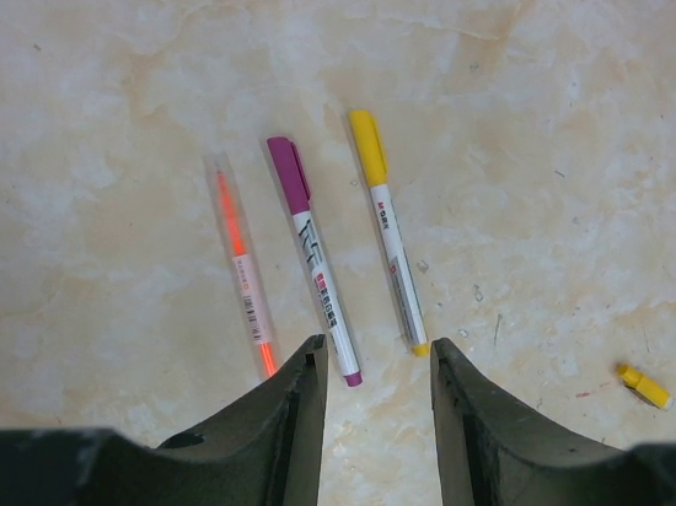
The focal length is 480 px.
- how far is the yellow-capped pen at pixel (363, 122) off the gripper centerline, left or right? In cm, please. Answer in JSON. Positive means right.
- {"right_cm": -1.1}
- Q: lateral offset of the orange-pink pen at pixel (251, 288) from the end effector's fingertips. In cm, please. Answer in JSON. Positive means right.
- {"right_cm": -7.0}
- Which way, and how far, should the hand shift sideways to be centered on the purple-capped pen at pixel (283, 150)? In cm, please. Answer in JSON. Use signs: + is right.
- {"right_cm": -5.3}
